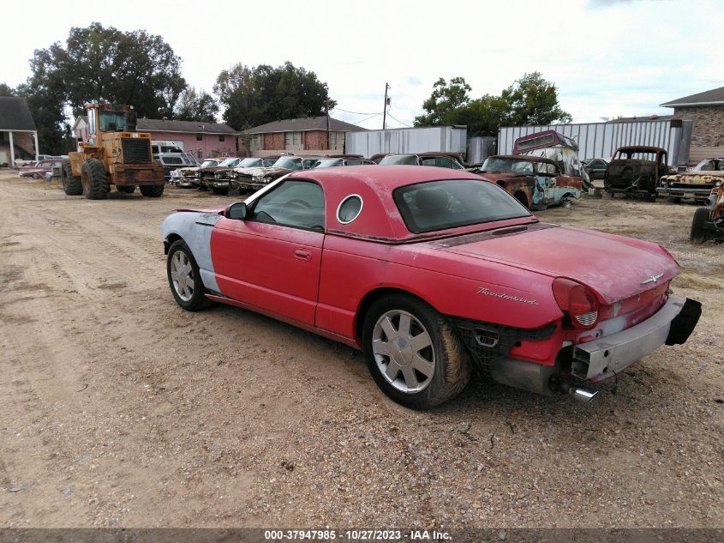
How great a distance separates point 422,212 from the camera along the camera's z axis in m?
3.76

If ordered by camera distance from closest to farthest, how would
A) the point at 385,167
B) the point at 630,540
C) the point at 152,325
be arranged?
the point at 630,540 < the point at 385,167 < the point at 152,325

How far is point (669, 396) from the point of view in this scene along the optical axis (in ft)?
12.0

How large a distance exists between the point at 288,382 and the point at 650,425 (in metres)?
2.41

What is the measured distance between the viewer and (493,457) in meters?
2.96

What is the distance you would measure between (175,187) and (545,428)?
2542 cm

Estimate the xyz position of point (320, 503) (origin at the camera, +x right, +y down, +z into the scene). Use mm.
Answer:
(-201, 1132, 2602)

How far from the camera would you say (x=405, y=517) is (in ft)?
8.21

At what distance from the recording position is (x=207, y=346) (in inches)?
181

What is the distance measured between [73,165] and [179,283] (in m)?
18.1

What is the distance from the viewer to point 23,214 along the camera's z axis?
15.1 meters

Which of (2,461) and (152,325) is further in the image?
(152,325)

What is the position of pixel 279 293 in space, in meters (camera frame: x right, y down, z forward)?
(-0.65, 0.18, 4.22)

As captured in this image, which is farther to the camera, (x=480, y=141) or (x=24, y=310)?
(x=480, y=141)

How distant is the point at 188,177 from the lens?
22828 millimetres

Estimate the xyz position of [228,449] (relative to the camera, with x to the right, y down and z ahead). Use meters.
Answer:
(-0.77, 1.02, 3.06)

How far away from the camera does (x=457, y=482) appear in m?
2.75

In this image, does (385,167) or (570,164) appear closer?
(385,167)

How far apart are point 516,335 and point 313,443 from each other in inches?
51.9

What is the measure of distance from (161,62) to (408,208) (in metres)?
72.3

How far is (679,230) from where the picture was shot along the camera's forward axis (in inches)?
469

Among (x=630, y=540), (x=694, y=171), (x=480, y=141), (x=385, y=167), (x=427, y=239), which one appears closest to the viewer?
(x=630, y=540)

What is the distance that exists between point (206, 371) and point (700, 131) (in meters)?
38.9
